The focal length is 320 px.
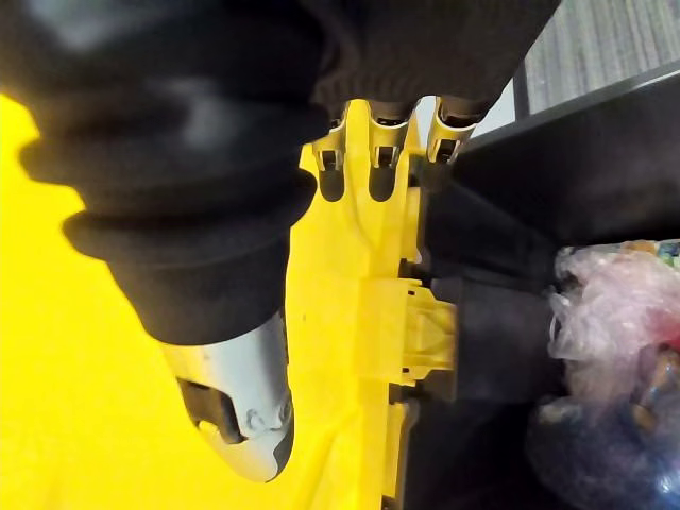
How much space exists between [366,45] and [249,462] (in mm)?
98

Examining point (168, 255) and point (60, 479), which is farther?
point (60, 479)

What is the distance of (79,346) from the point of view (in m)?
0.19

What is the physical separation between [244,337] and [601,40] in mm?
865

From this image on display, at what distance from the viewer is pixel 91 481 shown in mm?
189

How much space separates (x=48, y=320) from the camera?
182 millimetres

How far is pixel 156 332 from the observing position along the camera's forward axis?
6.2cm

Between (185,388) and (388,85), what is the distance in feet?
0.28

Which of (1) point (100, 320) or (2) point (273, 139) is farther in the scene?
(1) point (100, 320)

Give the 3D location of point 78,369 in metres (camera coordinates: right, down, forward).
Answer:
(-0.147, 0.060, 0.185)

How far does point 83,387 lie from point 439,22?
9.36 inches

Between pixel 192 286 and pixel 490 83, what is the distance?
0.09m

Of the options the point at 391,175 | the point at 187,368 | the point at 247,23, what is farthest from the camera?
the point at 391,175

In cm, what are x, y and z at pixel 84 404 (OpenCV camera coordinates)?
(-14.3, 8.0, 18.5)

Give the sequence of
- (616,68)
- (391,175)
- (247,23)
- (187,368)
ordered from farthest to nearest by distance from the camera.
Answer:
(616,68) > (391,175) > (187,368) > (247,23)

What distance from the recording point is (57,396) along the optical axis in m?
0.18

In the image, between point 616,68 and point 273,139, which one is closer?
point 273,139

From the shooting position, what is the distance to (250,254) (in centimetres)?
5.6

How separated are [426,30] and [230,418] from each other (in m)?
0.09

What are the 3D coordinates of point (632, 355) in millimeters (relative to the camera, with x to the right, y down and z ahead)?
(349, 103, 365)

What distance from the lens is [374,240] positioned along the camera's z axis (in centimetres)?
32.5

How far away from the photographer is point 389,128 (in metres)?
0.14

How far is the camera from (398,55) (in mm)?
68
